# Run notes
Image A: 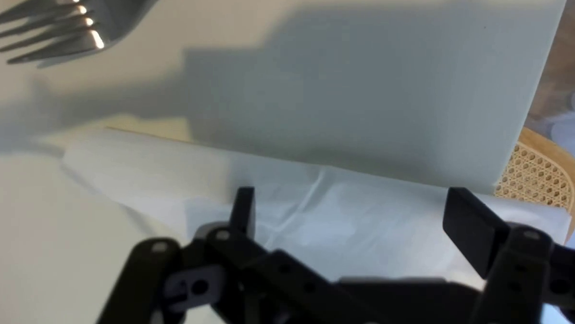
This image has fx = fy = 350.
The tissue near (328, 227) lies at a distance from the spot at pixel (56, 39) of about 14 cm.
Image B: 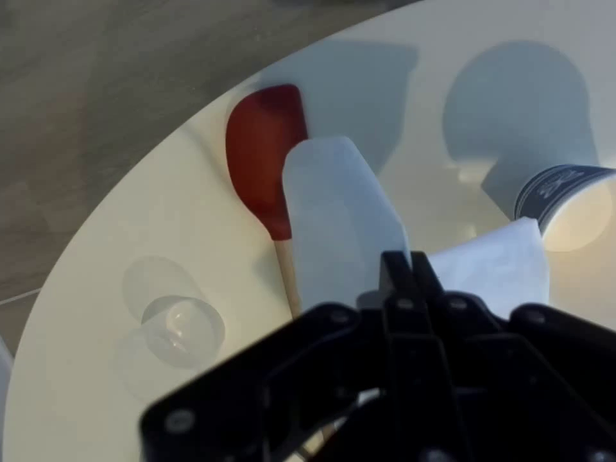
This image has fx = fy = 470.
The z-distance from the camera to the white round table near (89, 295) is 42 cm.
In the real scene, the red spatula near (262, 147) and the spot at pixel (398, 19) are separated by 12 cm, point to point.
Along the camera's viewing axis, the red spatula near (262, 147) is 33 cm out.
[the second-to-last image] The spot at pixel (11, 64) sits 16 cm from the camera.
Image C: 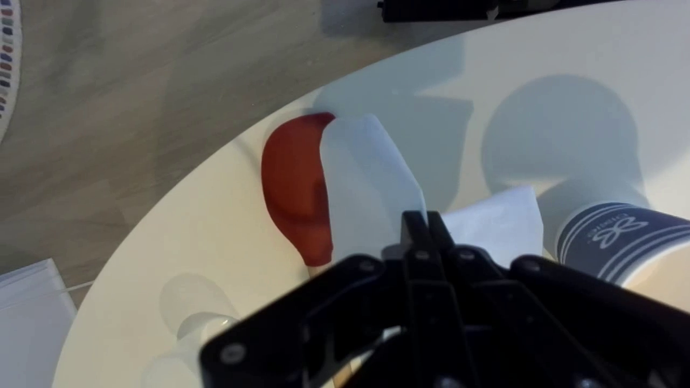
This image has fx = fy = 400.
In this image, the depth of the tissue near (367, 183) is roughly 20 cm.
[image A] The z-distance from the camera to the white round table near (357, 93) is 16 cm.
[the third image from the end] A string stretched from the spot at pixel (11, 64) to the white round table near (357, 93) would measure 16 cm.
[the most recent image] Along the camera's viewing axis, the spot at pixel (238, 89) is 108 cm out.
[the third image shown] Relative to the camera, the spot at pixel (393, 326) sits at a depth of 13 cm.
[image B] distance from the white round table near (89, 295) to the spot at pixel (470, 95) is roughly 35 cm
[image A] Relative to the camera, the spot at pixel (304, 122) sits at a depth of 17 cm.
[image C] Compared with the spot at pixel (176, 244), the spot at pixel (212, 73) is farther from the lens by 75 cm.
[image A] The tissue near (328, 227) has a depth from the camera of 17 cm.
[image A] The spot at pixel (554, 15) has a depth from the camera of 15 cm.
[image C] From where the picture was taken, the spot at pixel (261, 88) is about 107 cm away.
